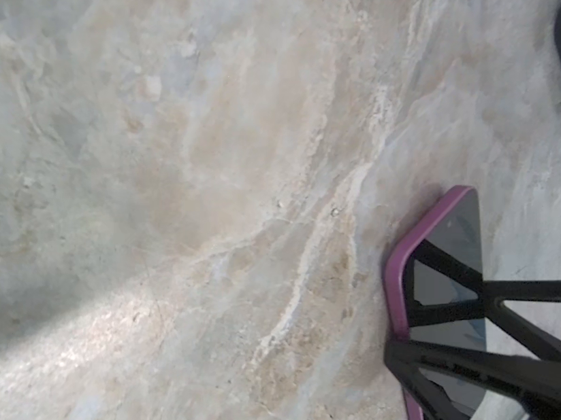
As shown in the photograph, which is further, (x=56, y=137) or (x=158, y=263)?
(x=158, y=263)

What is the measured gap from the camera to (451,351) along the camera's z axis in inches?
8.71

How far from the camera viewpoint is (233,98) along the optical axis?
0.15 meters

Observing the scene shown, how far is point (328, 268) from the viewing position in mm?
201

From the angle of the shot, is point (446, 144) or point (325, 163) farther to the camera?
point (446, 144)

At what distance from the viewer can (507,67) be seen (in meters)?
0.30

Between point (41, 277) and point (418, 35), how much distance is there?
18.8 centimetres

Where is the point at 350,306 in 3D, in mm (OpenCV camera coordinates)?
(28, 41, 218)

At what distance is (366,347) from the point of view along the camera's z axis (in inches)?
9.18

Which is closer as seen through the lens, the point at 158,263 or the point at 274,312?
the point at 158,263

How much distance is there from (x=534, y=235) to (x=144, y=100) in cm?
32.3

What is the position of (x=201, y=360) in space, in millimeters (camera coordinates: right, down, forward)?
(-27, 49, 154)

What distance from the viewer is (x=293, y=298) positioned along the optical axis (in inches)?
7.36

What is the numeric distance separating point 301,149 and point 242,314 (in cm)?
6.1

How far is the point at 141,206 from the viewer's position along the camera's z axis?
0.13m

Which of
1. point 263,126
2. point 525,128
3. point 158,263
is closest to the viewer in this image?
point 158,263

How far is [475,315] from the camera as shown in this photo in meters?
0.29

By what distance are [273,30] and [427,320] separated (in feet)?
0.53

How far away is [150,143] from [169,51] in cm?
2.5

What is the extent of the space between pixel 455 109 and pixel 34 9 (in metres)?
0.21

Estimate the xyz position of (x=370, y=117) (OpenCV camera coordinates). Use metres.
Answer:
(0.033, -0.035, 0.209)

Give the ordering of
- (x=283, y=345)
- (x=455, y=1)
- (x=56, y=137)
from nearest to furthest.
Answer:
1. (x=56, y=137)
2. (x=283, y=345)
3. (x=455, y=1)

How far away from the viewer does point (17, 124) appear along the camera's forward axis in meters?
0.10
